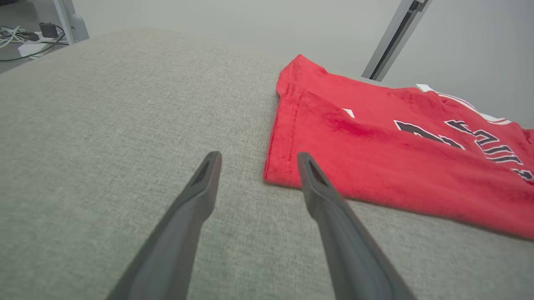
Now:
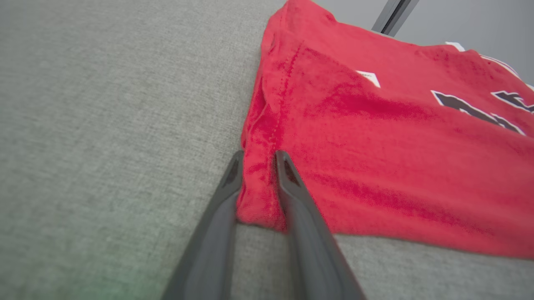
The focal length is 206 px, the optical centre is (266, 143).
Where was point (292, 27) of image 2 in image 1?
[296, 78]
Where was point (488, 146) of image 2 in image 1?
[428, 151]
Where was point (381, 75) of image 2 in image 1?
[357, 110]
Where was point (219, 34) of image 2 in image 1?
[248, 84]
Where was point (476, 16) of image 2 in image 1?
[451, 60]
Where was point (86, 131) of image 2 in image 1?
[184, 136]
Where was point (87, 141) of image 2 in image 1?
[186, 141]
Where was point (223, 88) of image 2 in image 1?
[254, 116]
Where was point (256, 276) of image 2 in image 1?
[279, 206]
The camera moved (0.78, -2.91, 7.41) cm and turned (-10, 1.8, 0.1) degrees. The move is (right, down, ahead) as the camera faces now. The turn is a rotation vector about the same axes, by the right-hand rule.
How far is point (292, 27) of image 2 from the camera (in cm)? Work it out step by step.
Same point in image 1: (296, 78)
Lens distortion: small
Without the rotation = (296, 78) rotated by (10, -1.8, -0.1) degrees = (291, 36)
Parallax in y = 36 - 27 = 9 px, too small to triangulate
Depth by eye ≈ 17.5 cm
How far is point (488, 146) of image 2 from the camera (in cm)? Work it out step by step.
Same point in image 1: (428, 151)
Lens distortion: too large to triangulate
Depth by eye ≈ 12.8 cm
